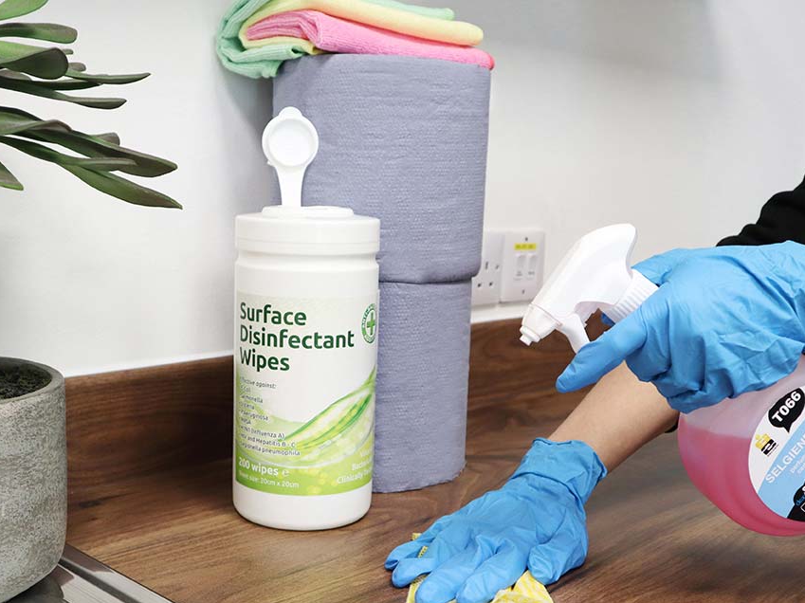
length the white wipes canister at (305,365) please It measures roughly 0.233 metres.
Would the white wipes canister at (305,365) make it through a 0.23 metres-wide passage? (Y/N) Y
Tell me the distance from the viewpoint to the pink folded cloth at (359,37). Approximately 1.127 metres.
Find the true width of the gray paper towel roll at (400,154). Somewhere near 0.163 metres.
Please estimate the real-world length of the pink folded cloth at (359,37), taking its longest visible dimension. I make the pink folded cloth at (359,37) about 0.189 metres.
